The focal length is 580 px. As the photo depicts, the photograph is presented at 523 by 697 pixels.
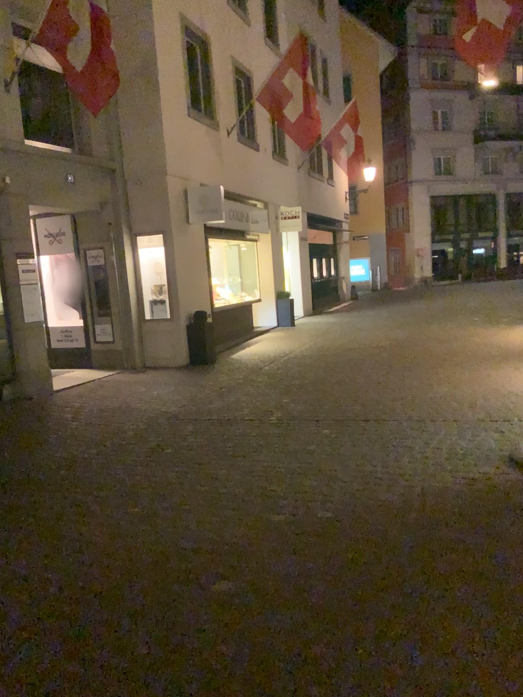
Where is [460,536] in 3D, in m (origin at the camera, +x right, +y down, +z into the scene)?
(1.03, 1.01, 2.97)

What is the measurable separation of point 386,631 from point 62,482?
3.14 meters

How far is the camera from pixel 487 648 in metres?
2.13

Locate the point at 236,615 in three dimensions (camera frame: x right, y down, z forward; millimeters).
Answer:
(-103, 1210, 2547)

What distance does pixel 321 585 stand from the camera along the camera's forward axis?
2686mm

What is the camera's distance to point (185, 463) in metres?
4.76

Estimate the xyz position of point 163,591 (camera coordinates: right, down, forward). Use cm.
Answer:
(-47, 122, 282)

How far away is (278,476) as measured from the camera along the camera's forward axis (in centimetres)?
419

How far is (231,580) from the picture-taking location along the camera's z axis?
284cm

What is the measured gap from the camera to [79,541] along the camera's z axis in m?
3.51

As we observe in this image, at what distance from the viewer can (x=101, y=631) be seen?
256 centimetres

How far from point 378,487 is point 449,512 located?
1.85 ft

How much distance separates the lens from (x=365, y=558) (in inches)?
113

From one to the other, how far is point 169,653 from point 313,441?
8.87ft

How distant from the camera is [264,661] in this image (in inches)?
87.4
